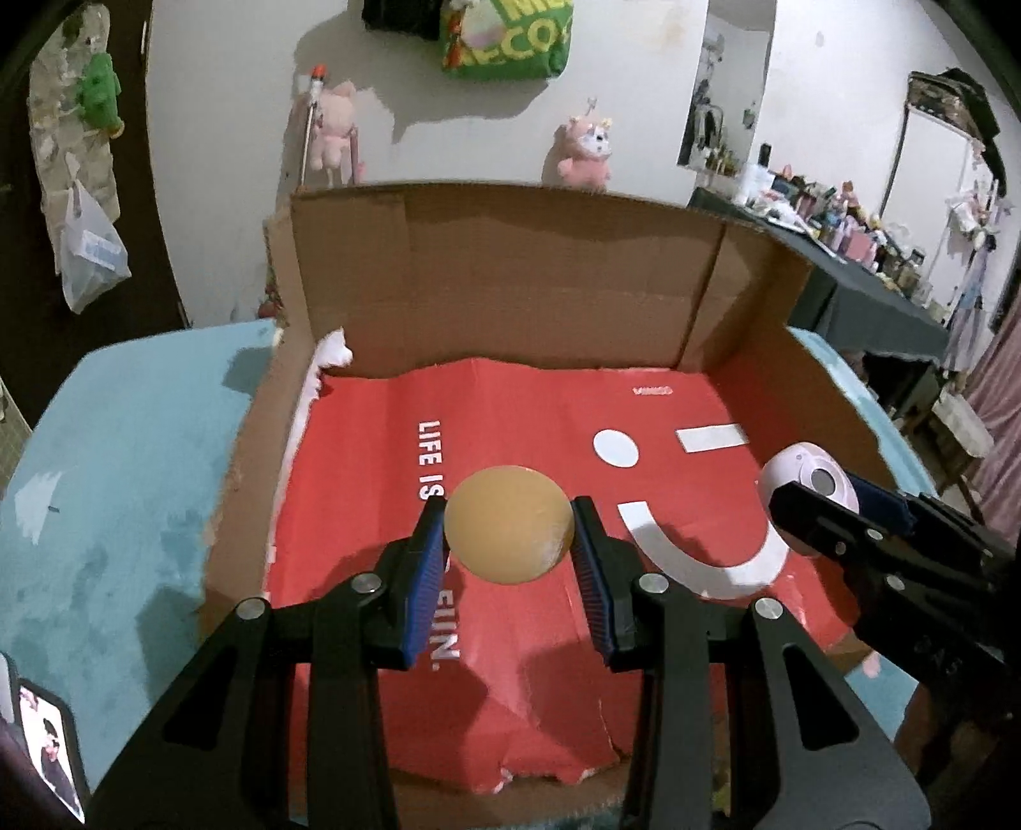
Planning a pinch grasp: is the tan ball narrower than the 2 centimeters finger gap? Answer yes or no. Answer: no
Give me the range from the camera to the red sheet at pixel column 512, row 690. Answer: 13.9 centimeters from the camera.
